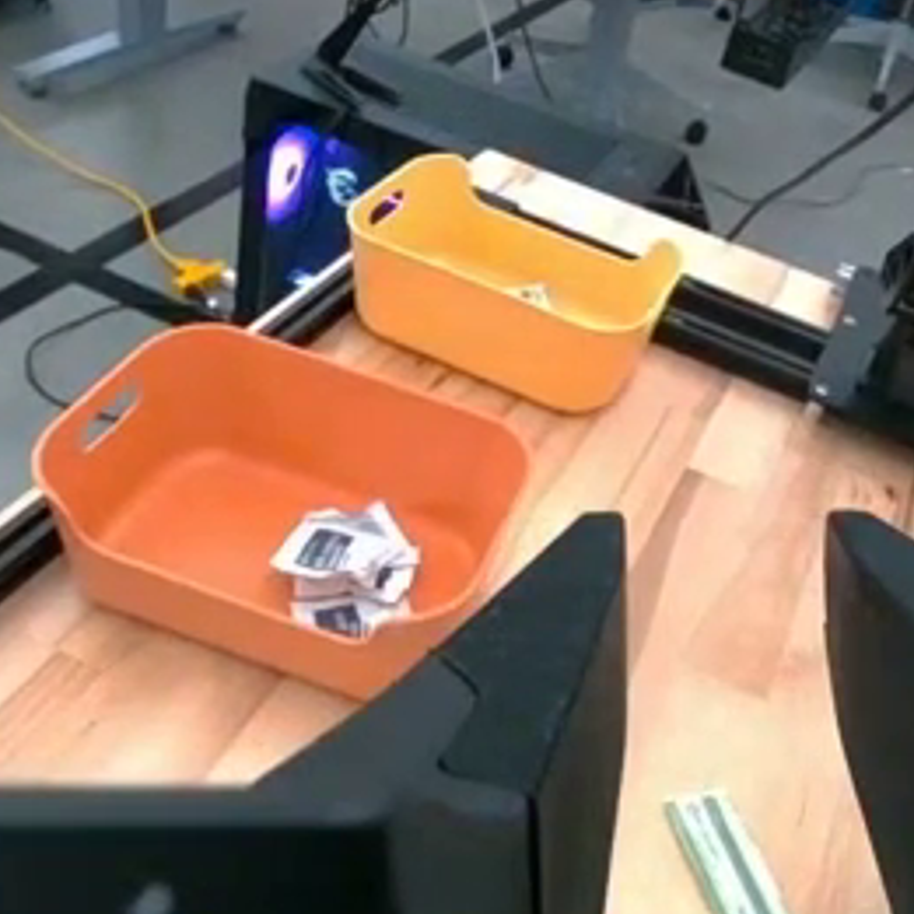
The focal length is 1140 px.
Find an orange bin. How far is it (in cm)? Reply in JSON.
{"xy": [257, 435], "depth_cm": 60.5}
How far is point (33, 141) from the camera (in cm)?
238.9
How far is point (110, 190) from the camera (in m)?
2.316
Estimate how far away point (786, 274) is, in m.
0.924
